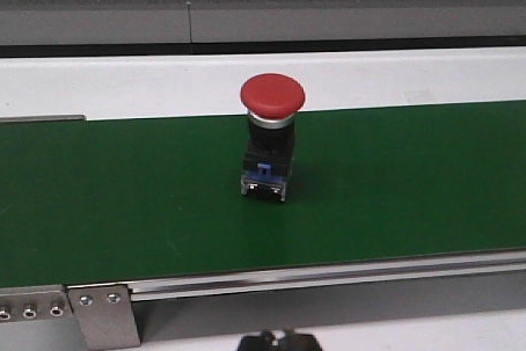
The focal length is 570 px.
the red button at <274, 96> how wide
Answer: 37 mm
